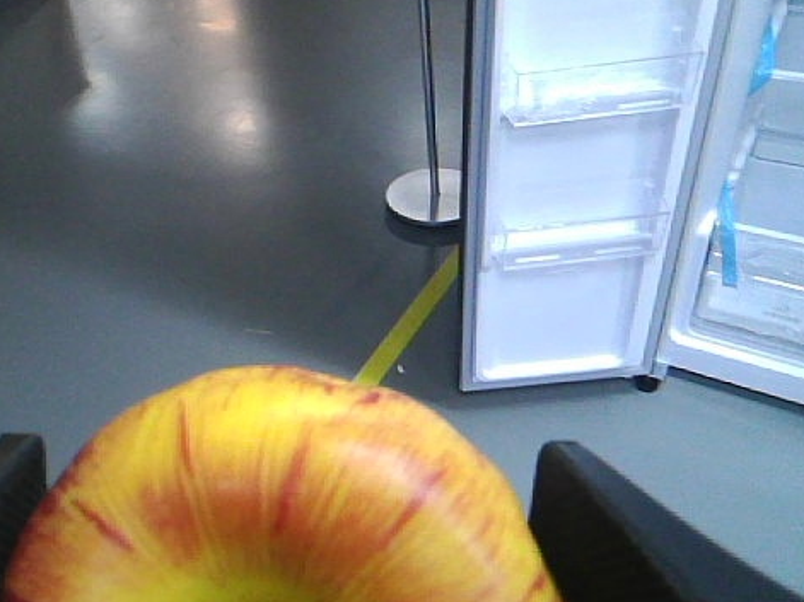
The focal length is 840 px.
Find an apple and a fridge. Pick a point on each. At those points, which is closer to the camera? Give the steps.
Apple: pixel (275, 544), depth: about 8.8 cm
Fridge: pixel (651, 205), depth: about 139.6 cm
Compare the depths: 8.8 < 139.6
Closer: apple
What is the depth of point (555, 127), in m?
1.29
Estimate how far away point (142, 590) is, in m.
0.09
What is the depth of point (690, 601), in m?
0.08
